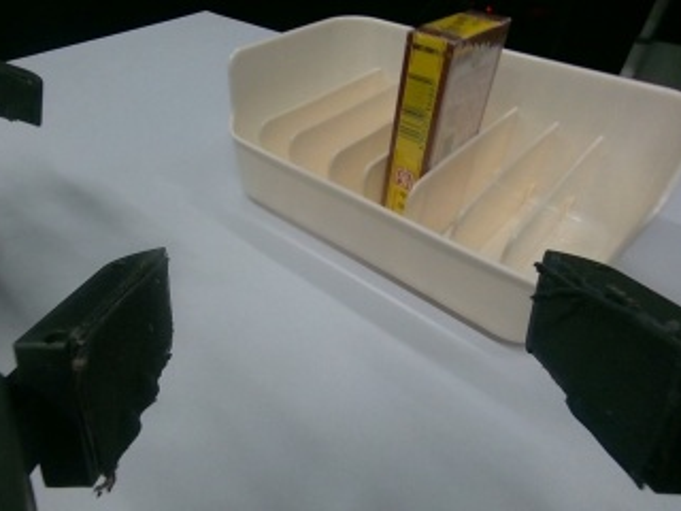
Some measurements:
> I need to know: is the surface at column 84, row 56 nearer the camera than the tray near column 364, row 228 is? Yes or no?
no
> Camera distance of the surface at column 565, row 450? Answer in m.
Close to 0.200 metres.
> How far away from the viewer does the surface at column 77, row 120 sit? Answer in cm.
About 39.6 centimetres.
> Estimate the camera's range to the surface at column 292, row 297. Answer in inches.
Roughly 10.0 inches.
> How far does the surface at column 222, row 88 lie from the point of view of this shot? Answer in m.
Maybe 0.462 metres.
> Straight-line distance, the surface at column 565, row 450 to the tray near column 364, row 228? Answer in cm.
Close to 13.4 centimetres.
